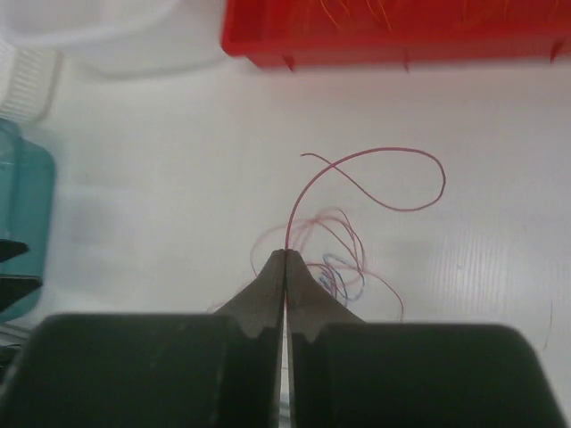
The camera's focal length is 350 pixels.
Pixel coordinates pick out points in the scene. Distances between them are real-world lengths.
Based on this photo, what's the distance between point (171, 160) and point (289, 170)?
Roughly 19.5 centimetres
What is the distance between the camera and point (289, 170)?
Roughly 46.1 centimetres
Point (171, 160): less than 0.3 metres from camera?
No
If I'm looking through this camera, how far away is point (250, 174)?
Roughly 48.2 centimetres
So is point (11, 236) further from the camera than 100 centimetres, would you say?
No
